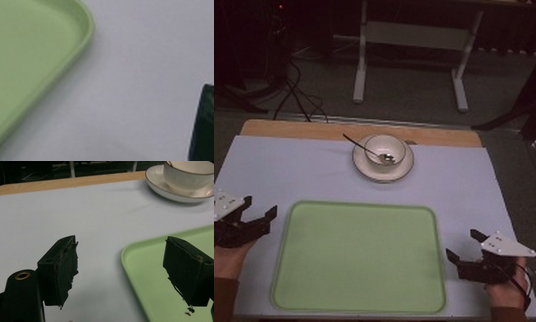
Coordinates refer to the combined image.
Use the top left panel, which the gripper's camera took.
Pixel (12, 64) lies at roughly 19.7 centimeters from the camera.
